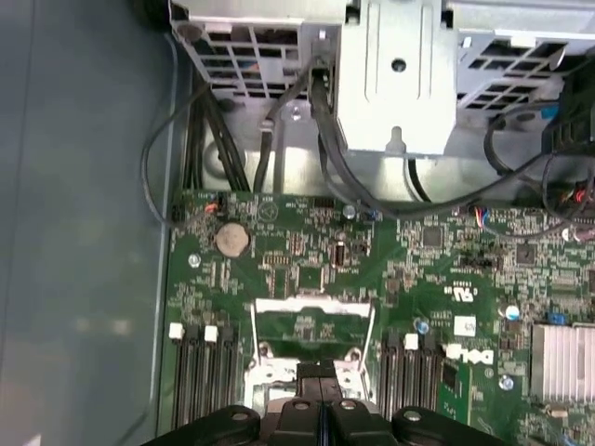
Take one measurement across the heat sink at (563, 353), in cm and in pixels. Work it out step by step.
Actual span ≈ 4.3 cm
Edge pixels: (562, 401), (564, 326)
Span in pixels = √((564 − 562)² + (401 − 326)²) = 75 px
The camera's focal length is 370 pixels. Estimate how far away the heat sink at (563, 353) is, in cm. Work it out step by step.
Depth = focal length × actual span / span in pixels = 370 × 4.3 / 75 = 21.2 cm
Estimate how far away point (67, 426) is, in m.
0.14
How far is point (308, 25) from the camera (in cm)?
15.6
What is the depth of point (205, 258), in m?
0.23
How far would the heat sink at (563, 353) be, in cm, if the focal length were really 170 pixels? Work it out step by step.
Depth = focal length × actual span / span in pixels = 170 × 4.3 / 75 = 9.7 cm
